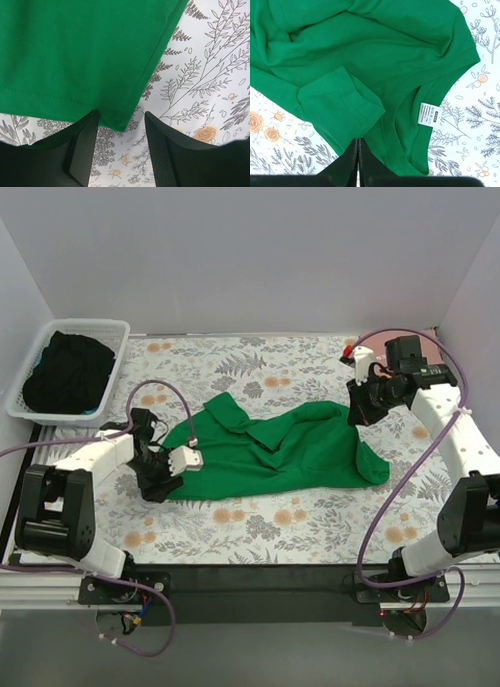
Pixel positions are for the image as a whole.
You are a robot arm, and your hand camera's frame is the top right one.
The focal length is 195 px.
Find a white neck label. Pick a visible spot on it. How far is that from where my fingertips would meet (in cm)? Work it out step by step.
Where the fingertips would meet: pixel (358, 142), depth ≈ 14.9 cm
White neck label: pixel (429, 114), depth ≈ 28.0 cm
Forward = object depth − fingertip depth = 28.0 − 14.9 = 13.1 cm
Right of the fingertips ≈ 10.1 cm
Down from the fingertips ≈ -2.3 cm
Distance = √(forward² + right² + down²) = √(13.1² + 10.1² + (-2.3)²) = 16.7 cm
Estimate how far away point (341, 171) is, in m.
0.084
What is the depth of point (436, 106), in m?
0.279
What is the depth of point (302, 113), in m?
0.294
